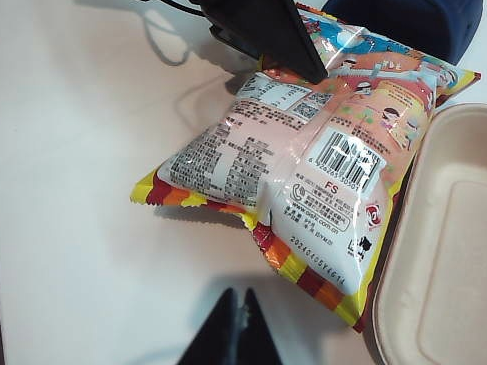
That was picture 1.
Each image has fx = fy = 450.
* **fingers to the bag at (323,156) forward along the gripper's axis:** 12.1 centimeters
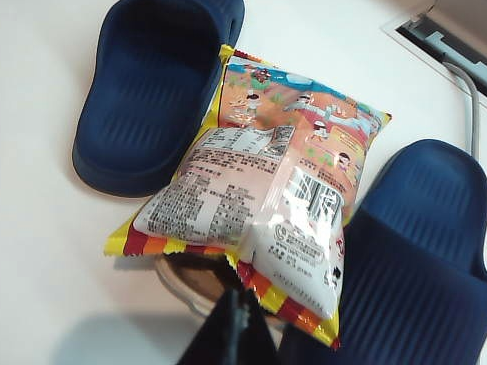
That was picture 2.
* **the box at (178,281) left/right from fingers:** left by 5.3 centimeters
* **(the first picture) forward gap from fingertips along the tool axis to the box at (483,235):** 15.2 centimeters
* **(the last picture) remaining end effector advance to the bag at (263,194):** 13.4 centimeters
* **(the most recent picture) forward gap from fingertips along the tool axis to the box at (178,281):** 11.8 centimeters
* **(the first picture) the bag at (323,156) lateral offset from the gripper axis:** right by 2.8 centimeters
